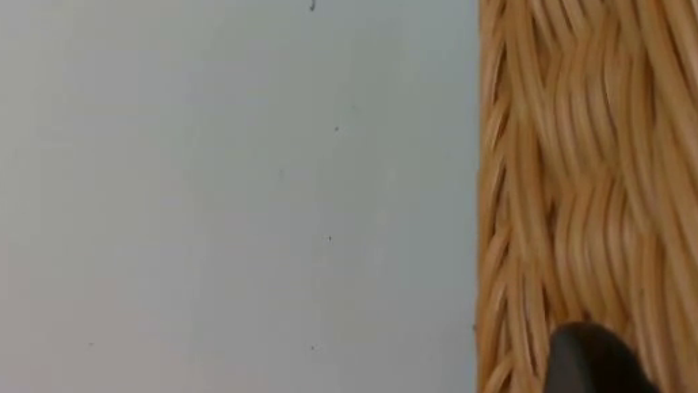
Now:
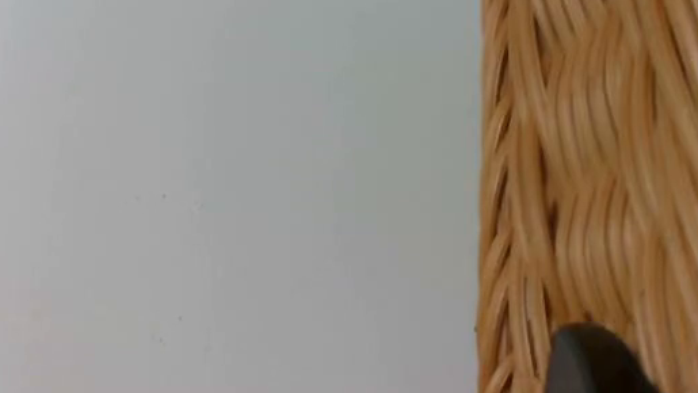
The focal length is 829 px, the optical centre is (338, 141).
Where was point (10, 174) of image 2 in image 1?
out of view
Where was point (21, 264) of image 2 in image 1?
out of view
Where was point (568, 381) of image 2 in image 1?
on the gripper
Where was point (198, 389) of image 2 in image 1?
out of view
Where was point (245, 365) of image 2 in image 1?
out of view
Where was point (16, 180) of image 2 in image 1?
out of view
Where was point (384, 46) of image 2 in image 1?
out of view
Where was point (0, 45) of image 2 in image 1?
out of view
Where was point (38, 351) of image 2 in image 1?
out of view
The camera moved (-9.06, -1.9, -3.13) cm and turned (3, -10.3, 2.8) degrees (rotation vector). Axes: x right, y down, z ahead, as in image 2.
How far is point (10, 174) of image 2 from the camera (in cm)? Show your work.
In image 1: out of view, so can't triangulate
Estimated depth ≈ 22.8 cm
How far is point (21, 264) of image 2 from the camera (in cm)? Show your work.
In image 1: out of view, so can't triangulate
Estimated depth ≈ 22.4 cm
